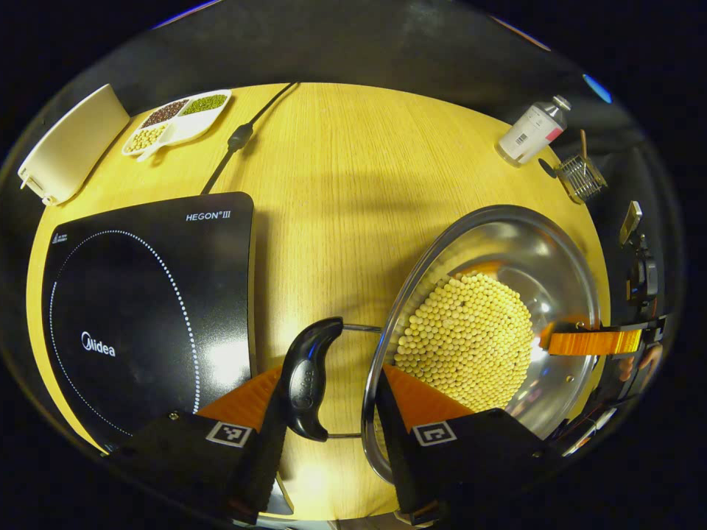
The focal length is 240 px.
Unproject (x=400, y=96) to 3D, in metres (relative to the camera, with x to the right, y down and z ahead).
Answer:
(0.079, -0.292, 0.267)

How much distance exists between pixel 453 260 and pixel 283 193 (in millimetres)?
156

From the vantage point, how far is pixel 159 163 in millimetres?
185

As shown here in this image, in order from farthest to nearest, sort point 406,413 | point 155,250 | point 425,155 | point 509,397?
point 425,155
point 509,397
point 155,250
point 406,413

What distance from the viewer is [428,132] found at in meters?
0.244

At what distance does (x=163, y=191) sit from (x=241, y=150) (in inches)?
3.93

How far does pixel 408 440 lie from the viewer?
2.42 inches

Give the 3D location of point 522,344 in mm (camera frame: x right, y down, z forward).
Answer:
(176, 91, 183)

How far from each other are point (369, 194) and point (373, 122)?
5.08 inches

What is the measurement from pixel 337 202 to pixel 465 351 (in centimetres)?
18.2

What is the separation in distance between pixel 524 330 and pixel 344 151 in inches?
11.03

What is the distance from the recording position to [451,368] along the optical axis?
0.544 ft

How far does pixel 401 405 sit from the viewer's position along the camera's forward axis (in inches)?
3.40

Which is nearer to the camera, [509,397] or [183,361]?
[183,361]

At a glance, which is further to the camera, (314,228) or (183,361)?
(314,228)

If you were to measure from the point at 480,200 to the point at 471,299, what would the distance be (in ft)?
0.407

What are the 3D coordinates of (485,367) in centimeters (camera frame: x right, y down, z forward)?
(12.2, 10.4, 17.0)

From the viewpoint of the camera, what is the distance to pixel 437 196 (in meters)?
0.214

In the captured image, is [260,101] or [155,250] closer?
[155,250]

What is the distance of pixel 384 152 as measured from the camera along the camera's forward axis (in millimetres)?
223

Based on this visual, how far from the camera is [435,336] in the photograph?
0.172 meters

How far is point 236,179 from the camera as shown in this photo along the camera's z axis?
0.191m

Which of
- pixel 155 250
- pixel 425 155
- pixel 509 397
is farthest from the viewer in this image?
pixel 425 155
